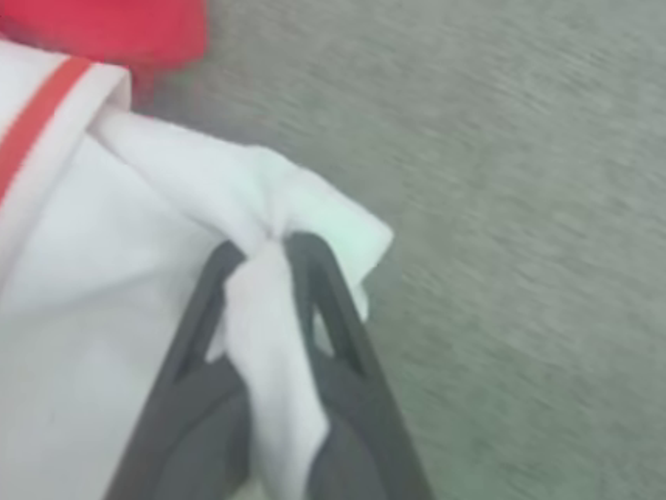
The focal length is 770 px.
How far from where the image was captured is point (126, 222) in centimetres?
10.3

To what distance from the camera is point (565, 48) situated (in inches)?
7.53

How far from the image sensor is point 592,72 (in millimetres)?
191

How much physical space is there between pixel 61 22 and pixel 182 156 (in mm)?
57

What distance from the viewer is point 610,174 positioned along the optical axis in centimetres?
18.5

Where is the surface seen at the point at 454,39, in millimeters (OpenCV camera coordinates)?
(29, -51, 186)

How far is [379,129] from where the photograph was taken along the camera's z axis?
176mm

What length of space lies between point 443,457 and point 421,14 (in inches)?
3.95

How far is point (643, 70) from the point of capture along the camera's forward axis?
0.637ft

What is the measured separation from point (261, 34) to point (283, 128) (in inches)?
0.96

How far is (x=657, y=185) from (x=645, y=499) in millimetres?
67

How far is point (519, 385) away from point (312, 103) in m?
0.074

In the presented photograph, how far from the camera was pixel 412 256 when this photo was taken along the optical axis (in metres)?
0.171

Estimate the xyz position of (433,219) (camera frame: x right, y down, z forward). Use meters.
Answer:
(0.022, -0.007, 0.174)

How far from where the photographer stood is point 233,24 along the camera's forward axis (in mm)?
176

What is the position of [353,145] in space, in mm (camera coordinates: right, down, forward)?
(4, -24, 174)

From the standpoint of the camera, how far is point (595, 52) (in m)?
0.193
